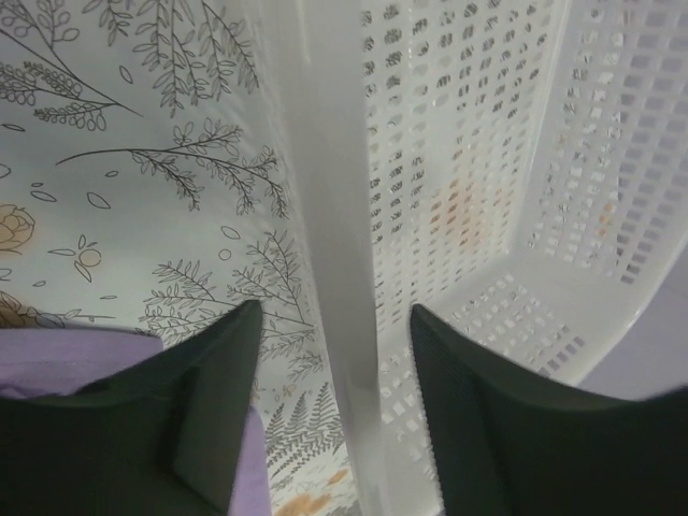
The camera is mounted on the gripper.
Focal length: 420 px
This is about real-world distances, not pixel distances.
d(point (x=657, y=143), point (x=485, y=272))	153 millimeters.
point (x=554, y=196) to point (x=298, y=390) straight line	240 millimeters.
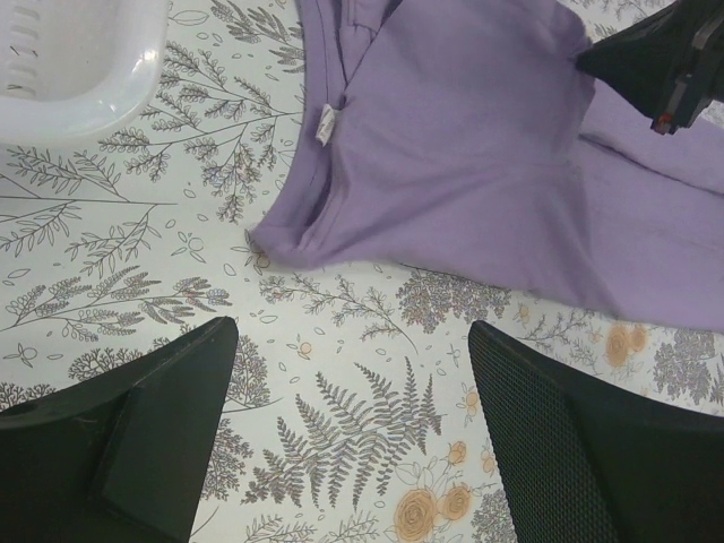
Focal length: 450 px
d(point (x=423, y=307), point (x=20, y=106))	267 millimeters.
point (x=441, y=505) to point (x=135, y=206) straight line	304 millimeters.
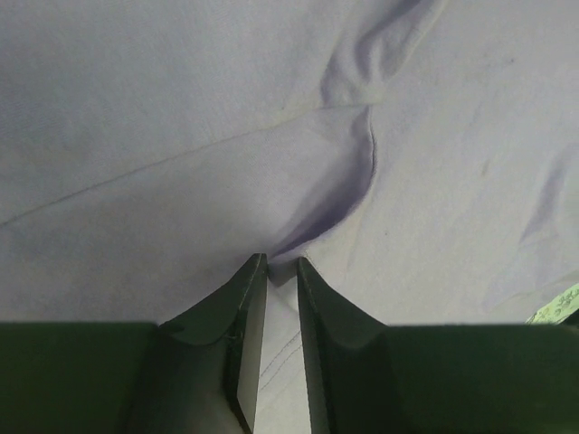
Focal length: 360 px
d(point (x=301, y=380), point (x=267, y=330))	53 millimeters.
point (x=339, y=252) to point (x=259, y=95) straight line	88 millimeters.
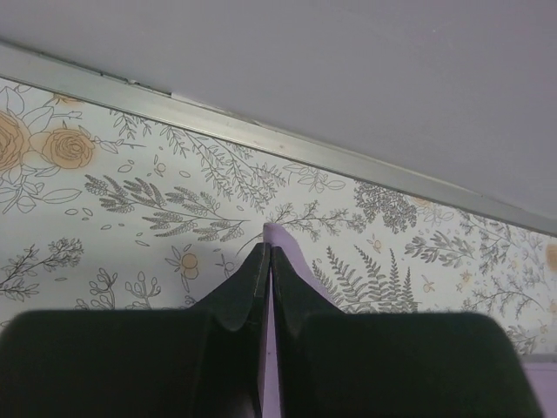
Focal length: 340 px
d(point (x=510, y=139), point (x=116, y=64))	321 millimeters.
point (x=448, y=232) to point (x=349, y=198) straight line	135 millimeters.
